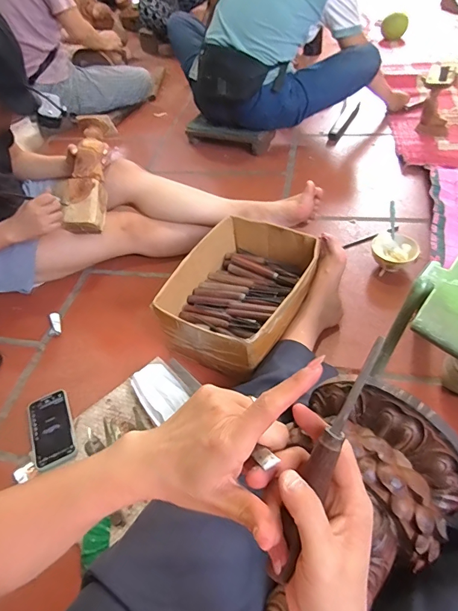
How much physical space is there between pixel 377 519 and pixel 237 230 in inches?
26.35

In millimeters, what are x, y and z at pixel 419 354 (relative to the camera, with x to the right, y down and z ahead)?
(380, 98, 798)

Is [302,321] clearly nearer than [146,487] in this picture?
No

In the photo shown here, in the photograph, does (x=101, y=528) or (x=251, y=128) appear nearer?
(x=101, y=528)

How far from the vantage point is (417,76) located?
1.571 m

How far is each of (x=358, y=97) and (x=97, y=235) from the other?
1.122 m

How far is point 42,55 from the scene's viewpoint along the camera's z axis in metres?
1.504

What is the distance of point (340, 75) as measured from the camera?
48.49 inches

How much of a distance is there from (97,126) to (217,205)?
35.7 cm

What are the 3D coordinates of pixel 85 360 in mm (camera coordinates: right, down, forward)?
(-315, 120, 878)

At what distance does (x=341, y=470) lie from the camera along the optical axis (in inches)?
10.56

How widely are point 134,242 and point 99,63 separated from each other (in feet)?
3.557

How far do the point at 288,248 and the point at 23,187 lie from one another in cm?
73.6

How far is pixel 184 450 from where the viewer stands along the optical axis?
275 millimetres

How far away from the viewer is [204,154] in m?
1.437

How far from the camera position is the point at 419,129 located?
4.376 ft

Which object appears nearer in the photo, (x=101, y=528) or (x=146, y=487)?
(x=146, y=487)

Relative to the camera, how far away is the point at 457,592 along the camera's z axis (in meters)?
0.440

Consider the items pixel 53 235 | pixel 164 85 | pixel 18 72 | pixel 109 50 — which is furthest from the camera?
pixel 164 85

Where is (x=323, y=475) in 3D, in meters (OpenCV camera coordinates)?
(0.062, 0.111, 0.262)

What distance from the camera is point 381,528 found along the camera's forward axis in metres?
0.437

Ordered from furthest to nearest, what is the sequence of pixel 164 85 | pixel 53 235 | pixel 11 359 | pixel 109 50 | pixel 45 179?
pixel 164 85
pixel 109 50
pixel 45 179
pixel 53 235
pixel 11 359

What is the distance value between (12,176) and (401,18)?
1822mm
